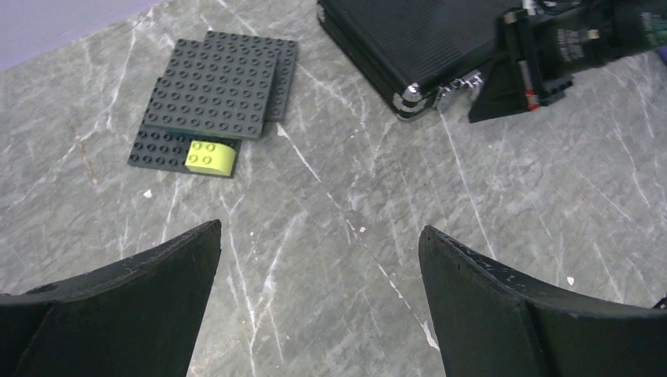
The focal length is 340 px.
Looking at the lime brick at (210,157), how wide is it in m?
Answer:
0.036
What is the distance between the camera and the lime brick at (210,157) in m?
Answer:
0.389
What is the longest dimension of the lime brick at (210,157) in m?
Answer:
0.052
